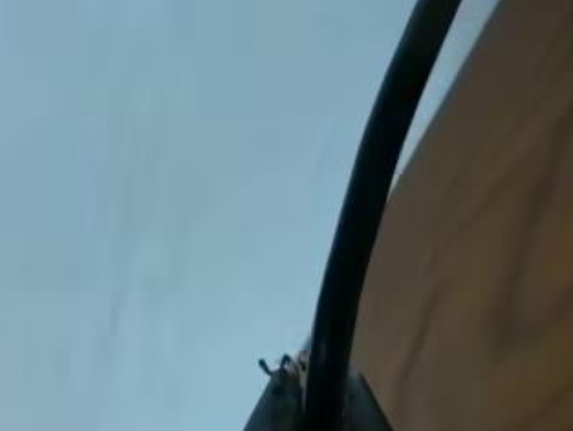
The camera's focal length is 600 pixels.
lens-to-point at 473,39 distance - 0.270m.
lens-to-point at 43,94 distance - 0.227m.
lens-to-point at 390,43 distance - 0.261m.
camera-to-point at 348,387 distance - 0.088m.
the point at 255,41 distance from viewpoint - 0.239m.
lens-to-point at 24,228 distance - 0.272m.
depth at the point at 456,77 - 0.282m.
